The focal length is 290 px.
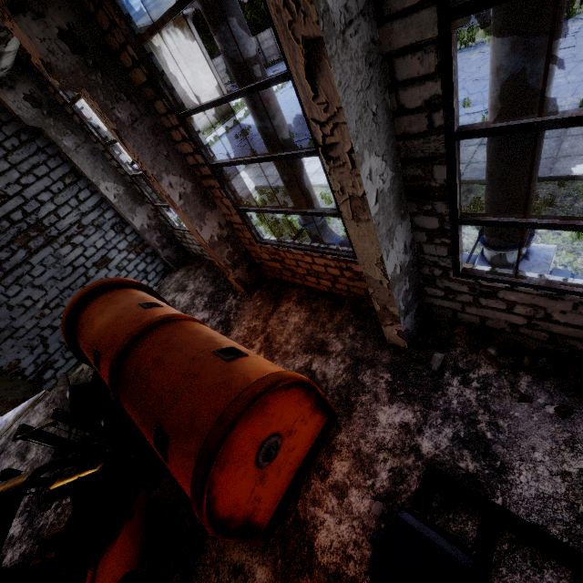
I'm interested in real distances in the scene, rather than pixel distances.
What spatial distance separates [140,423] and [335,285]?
4463 mm

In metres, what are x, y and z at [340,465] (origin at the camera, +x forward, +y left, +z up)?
(4.57, -0.76, -2.74)

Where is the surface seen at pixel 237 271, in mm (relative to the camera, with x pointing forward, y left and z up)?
(7773, 1445, 522)

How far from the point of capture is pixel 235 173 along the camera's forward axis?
16734 millimetres

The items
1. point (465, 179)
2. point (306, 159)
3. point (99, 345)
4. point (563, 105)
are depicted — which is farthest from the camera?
point (306, 159)

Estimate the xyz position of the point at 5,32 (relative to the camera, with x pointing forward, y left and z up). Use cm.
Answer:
(470, 462, 418)

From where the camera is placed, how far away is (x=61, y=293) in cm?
895

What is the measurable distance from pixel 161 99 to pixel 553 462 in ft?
25.9

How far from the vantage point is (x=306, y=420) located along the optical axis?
4504mm

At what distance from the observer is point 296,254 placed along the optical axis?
6531 millimetres

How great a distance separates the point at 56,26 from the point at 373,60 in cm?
496

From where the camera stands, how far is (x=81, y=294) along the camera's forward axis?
23.5ft

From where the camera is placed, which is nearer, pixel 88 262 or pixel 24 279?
pixel 24 279

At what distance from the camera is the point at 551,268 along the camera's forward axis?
517 centimetres

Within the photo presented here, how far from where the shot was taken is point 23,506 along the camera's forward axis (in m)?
6.62

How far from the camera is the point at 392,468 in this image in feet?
14.0

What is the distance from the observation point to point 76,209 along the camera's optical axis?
8.77 m

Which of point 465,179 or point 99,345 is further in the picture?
point 465,179

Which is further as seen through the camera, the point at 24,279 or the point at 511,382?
the point at 24,279

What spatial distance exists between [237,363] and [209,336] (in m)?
1.10

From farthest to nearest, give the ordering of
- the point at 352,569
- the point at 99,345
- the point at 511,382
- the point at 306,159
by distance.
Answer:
1. the point at 306,159
2. the point at 99,345
3. the point at 511,382
4. the point at 352,569

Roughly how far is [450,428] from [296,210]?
4.27 meters

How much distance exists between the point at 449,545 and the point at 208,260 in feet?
32.0
